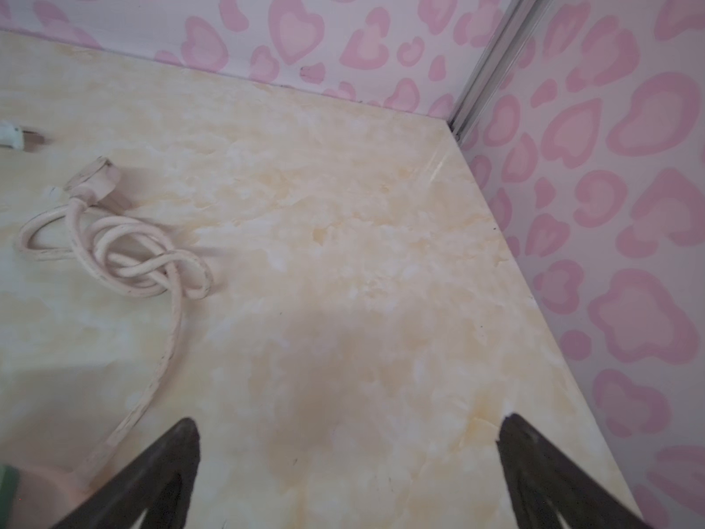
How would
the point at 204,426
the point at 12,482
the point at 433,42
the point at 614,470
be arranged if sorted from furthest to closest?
the point at 433,42, the point at 614,470, the point at 204,426, the point at 12,482

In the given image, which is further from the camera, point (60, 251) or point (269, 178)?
point (269, 178)

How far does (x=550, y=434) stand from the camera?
0.834 feet

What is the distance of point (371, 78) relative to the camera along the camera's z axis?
1.515 ft

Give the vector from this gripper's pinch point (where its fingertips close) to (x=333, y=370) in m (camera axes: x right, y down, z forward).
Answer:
(-0.012, 0.026, 0.135)

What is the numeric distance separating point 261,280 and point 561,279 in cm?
36.1

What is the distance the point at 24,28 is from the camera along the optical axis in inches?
13.42

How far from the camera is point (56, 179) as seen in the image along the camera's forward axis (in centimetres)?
24.4

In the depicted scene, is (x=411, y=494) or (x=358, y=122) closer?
(x=411, y=494)

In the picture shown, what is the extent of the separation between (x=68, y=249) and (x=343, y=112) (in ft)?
1.144

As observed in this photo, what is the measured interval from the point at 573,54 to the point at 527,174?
0.137m

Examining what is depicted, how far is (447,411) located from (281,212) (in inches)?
8.83

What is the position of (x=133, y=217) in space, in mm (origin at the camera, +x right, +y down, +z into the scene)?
(-169, -34, 226)

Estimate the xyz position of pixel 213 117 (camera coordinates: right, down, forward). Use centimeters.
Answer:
(-16.2, -15.8, 34.0)

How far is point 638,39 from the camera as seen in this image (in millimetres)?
309

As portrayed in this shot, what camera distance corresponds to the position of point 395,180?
0.379 metres

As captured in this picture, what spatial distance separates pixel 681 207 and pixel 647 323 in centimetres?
10.6

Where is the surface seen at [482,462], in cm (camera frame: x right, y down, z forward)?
(9.9, 14.1, 22.6)

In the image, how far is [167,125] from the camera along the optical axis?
31.3 cm

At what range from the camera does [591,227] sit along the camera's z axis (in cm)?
34.6

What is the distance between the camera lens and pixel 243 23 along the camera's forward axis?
38.1 centimetres

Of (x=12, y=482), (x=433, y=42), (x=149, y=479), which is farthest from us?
(x=433, y=42)

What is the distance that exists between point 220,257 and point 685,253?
41.5 centimetres

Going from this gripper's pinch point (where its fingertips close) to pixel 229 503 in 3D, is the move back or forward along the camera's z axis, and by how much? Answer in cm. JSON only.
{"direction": "forward", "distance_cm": 7.7}

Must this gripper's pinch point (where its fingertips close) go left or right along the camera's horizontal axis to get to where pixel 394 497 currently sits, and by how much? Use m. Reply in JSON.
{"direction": "right", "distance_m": 0.030}

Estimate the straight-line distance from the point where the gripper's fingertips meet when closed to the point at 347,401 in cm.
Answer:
13.5
